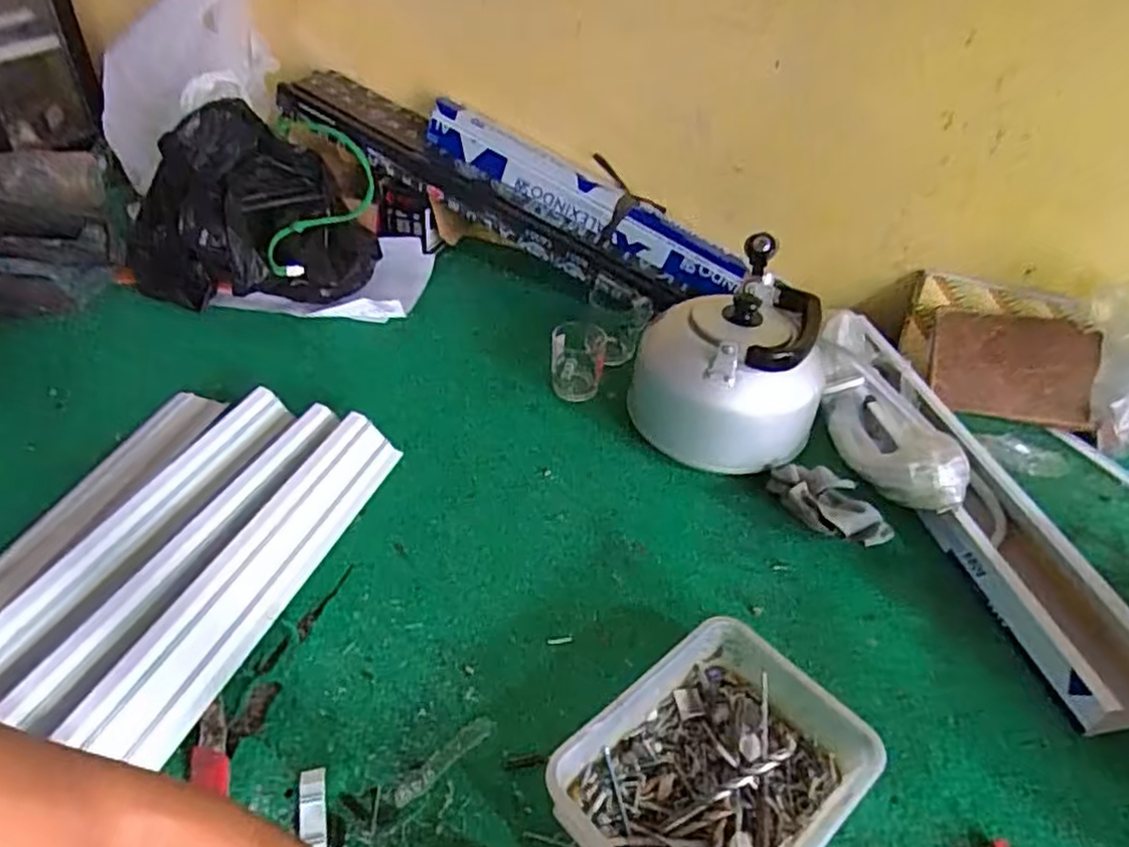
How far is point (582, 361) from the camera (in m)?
0.904
